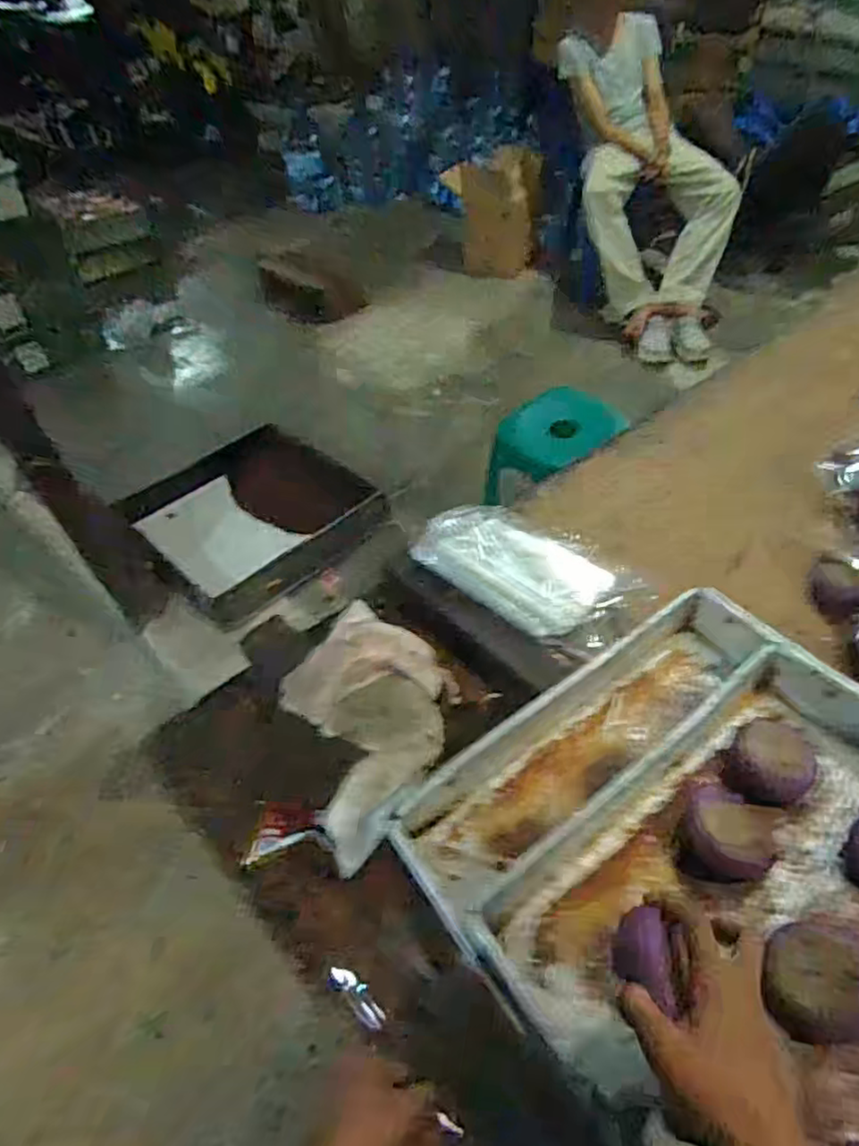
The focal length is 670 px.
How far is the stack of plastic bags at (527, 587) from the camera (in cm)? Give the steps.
Edge pixels: (426, 523), (623, 631)
Real size ≈ 26.9 cm
Size in the image = sqrt((623 - 426)^2 + (631 - 523)^2) = 225 px
Distance = focal length * real size / size in the image = 670 * 26.9 / 225 = 80.1 cm
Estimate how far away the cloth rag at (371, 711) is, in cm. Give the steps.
Edge pixels: (439, 654), (318, 824)
Real size ≈ 20.4 cm
Size in the image = sqrt((439 - 318)^2 + (824 - 654)^2) = 209 px
Distance = focal length * real size / size in the image = 670 * 20.4 / 209 = 65.4 cm
